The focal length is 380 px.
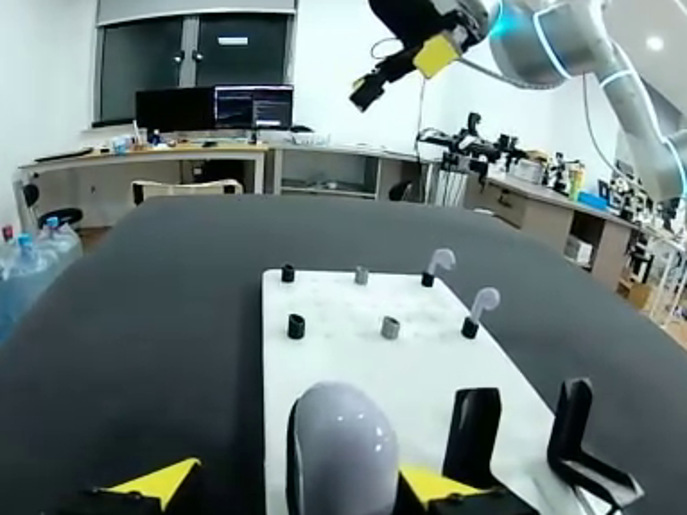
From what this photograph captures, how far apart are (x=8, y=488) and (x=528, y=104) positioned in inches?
137.24

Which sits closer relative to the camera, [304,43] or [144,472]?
[144,472]

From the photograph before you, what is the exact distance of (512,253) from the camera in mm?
500

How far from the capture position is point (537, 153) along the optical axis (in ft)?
7.88

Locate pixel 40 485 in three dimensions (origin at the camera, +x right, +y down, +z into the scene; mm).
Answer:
(-126, 90, 97)

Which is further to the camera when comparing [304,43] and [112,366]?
[304,43]

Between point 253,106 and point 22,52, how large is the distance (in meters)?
1.72

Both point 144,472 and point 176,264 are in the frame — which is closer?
point 144,472

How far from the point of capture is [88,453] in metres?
0.12

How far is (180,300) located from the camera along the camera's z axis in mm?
264

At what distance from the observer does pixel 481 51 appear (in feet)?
8.20

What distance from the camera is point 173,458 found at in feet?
0.43

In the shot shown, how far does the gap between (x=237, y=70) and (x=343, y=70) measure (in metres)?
0.79

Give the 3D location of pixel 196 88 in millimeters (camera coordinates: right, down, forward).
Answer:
(-938, -1186, 2250)

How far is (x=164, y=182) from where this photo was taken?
102.12 inches

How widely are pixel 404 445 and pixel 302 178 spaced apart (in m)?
2.69

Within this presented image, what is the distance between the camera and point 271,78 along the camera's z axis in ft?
8.62
